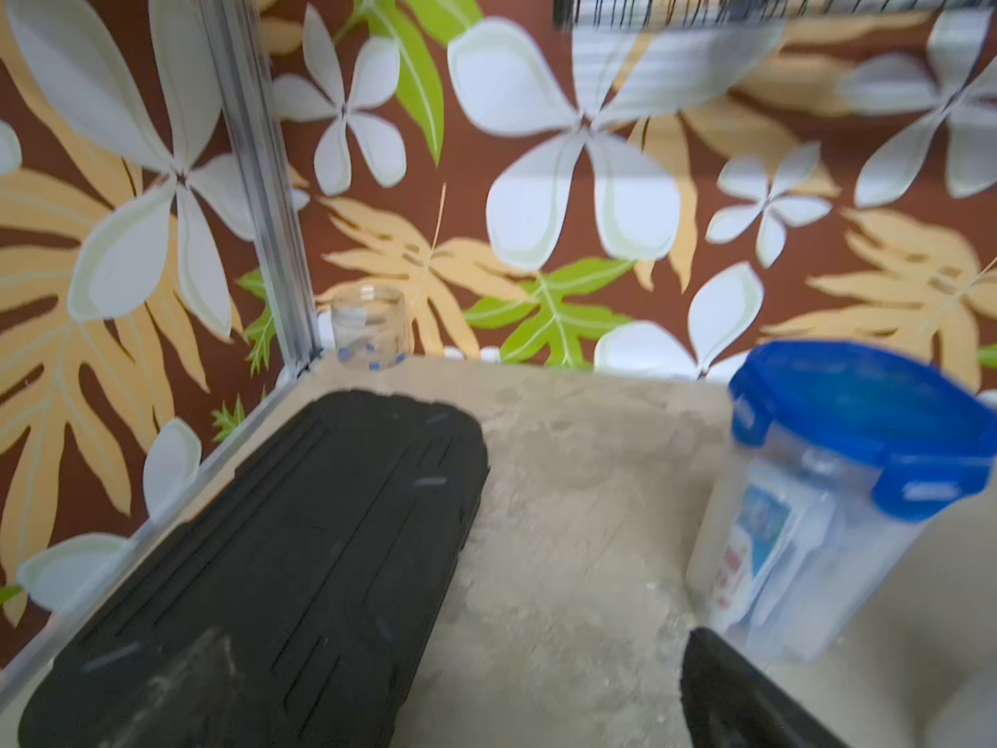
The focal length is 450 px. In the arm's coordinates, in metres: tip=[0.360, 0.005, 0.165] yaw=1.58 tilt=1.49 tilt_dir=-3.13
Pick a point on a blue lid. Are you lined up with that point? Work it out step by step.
Blue lid: at (859, 399)
Going straight down, the gripper lands: below the picture
Error right in the picture ≈ 0.156 m
Error up in the picture ≈ 0.096 m
Picture right, in the arm's axes = (cos(yaw), sin(yaw)) = (cos(1.58), sin(1.58)) = (-0.009, 1.000)
Picture up, in the arm's axes = (-sin(yaw), cos(yaw)) = (-1.000, -0.009)
Move = error right · picture right + error up · picture up = 0.156 · (-0.009, 1.000) + 0.096 · (-1.000, -0.009) = (-0.097, 0.155) m
Goal = tip + move = (0.360, 0.005) + (-0.097, 0.155) = (0.263, 0.160) m
Length of the move = √((-0.097)² + 0.155²) = 0.183 m
Lined up (within 0.02 m)? 0.183 ≥ 0.02, so no
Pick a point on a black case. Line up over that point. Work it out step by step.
Black case: at (307, 570)
Going straight down, the gripper lands: below the picture
Error right in the picture ≈ -0.072 m
Error up in the picture ≈ 0.090 m
Picture right, in the arm's axes = (cos(yaw), sin(yaw)) = (cos(1.58), sin(1.58)) = (-0.009, 1.000)
Picture up, in the arm's axes = (-sin(yaw), cos(yaw)) = (-1.000, -0.009)
Move = error right · picture right + error up · picture up = -0.072 · (-0.009, 1.000) + 0.090 · (-1.000, -0.009) = (-0.089, -0.073) m
Goal = tip + move = (0.360, 0.005) + (-0.089, -0.073) = (0.271, -0.068) m
Length of the move = √((-0.089)² + (-0.073)²) = 0.115 m
Lined up before moving (within 0.02 m)? 0.115 ≥ 0.02, so no
